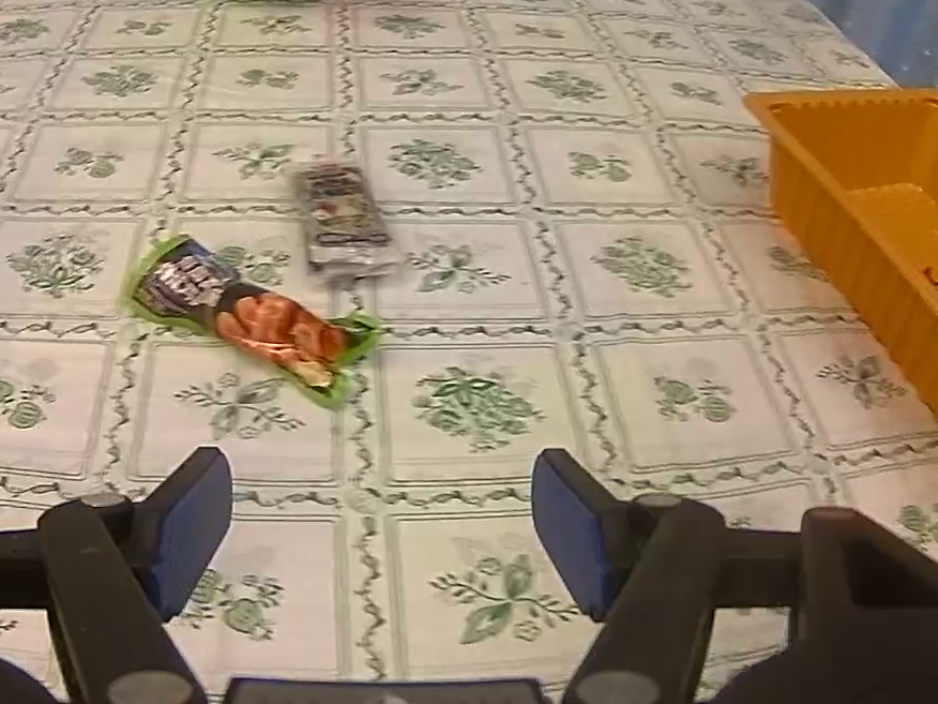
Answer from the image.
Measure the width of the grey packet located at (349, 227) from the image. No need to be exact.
Approx. 4 centimetres
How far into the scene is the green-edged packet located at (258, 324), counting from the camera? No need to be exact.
Approx. 33 centimetres
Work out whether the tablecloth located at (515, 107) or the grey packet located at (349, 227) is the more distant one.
The tablecloth
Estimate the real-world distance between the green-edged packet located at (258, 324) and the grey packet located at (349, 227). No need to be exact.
Approx. 7 centimetres
